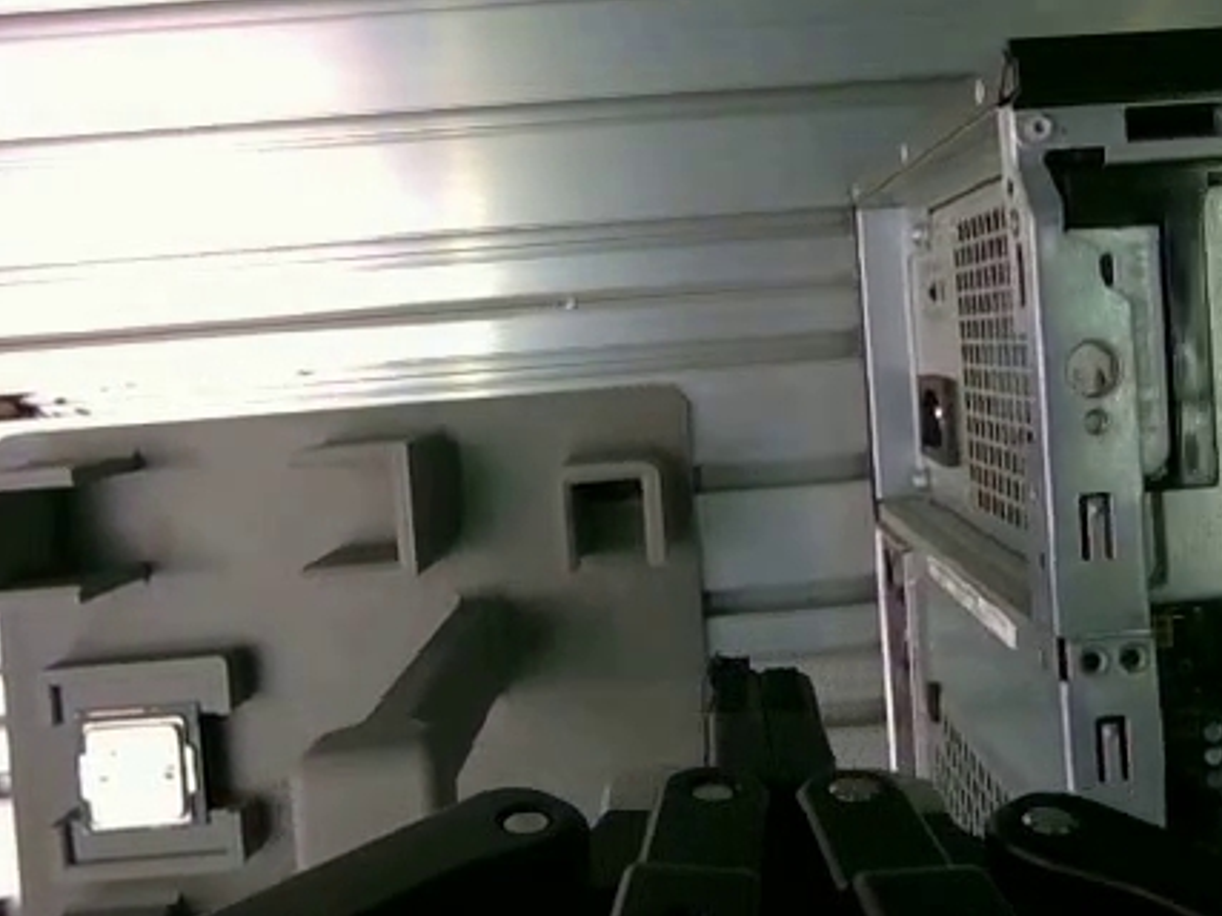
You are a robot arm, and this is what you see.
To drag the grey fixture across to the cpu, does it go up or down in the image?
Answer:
down
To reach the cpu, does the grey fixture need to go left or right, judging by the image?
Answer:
left
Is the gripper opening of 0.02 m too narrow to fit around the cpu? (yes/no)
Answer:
yes
